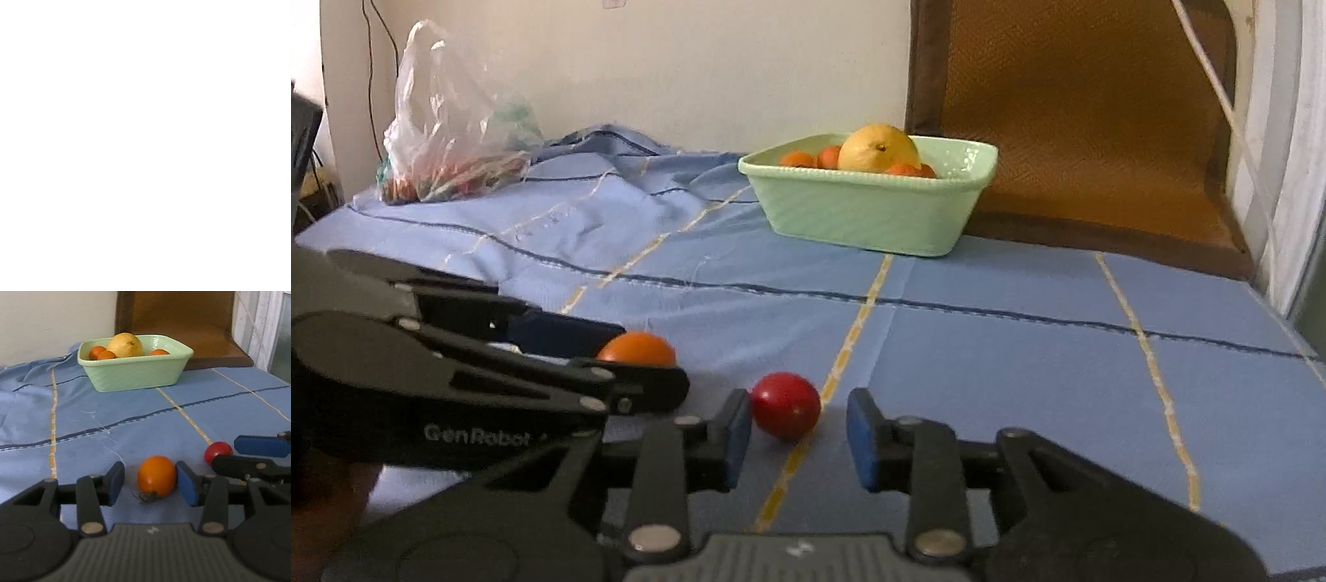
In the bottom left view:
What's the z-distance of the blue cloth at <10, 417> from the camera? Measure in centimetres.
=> 21.9 centimetres
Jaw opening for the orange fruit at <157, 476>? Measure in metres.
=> 0.028 metres
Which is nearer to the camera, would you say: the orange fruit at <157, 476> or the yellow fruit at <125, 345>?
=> the orange fruit
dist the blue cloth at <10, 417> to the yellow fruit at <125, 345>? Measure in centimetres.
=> 20.9 centimetres
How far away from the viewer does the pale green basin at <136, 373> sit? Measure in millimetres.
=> 278 millimetres
